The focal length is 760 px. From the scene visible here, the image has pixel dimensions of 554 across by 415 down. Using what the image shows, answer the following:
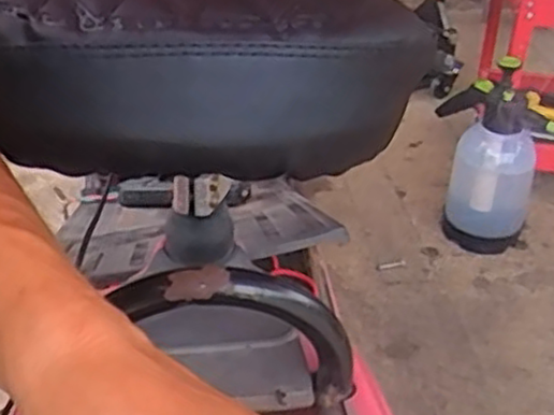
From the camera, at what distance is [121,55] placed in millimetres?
277

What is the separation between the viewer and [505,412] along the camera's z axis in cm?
109.4

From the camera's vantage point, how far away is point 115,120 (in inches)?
11.15

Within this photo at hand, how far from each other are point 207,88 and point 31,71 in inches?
2.56

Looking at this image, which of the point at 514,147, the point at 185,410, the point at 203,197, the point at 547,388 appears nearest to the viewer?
the point at 185,410

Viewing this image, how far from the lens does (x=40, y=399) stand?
0.22m

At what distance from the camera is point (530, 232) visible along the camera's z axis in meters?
1.43

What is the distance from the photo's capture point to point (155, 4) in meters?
0.29

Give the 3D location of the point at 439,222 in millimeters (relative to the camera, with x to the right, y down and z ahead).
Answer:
(307, 27, 1433)

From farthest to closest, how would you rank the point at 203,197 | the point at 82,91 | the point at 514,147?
1. the point at 514,147
2. the point at 203,197
3. the point at 82,91

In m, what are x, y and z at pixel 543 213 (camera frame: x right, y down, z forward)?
(0.522, 0.012, 1.482)

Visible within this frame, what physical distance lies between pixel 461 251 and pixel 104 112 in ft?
3.84

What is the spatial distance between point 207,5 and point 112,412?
0.16 metres

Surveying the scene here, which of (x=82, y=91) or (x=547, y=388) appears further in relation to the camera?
(x=547, y=388)

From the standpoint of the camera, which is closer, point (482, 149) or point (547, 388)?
point (547, 388)

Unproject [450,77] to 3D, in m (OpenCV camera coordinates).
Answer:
(0.424, -0.317, 1.856)

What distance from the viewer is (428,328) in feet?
4.03

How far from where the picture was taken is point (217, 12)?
0.29 m

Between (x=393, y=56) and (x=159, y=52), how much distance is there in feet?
0.31

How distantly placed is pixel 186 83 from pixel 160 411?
122 mm

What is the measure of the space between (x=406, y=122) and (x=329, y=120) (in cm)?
153.0

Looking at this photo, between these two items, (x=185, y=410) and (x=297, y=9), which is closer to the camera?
(x=185, y=410)

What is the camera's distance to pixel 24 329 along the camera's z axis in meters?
0.23
